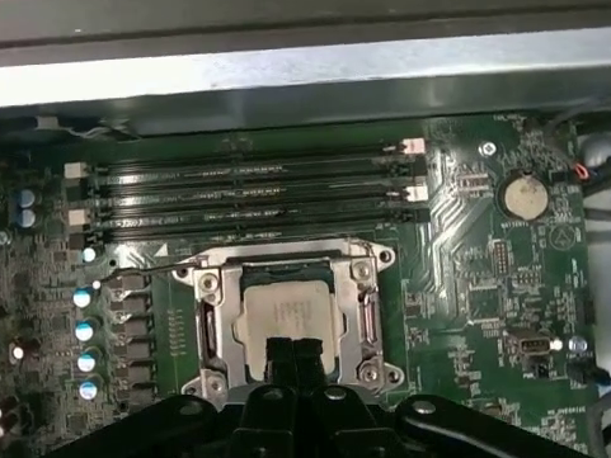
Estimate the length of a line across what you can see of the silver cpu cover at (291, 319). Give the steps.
Real size ≈ 8.2 cm
Endpoints: (197, 327), (378, 313)
Size in the image = √((378 − 197)² + (327 − 313)²) = 182 px
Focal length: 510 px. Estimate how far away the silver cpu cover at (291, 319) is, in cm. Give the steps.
Distance from the camera = focal length × real size / size in the image = 510 × 8.2 / 182 = 23.0 cm
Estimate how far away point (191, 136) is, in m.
0.227
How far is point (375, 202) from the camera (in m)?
0.232
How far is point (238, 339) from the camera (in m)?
0.226
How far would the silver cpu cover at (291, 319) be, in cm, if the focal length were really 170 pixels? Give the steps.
Distance from the camera = focal length × real size / size in the image = 170 × 8.2 / 182 = 7.7 cm
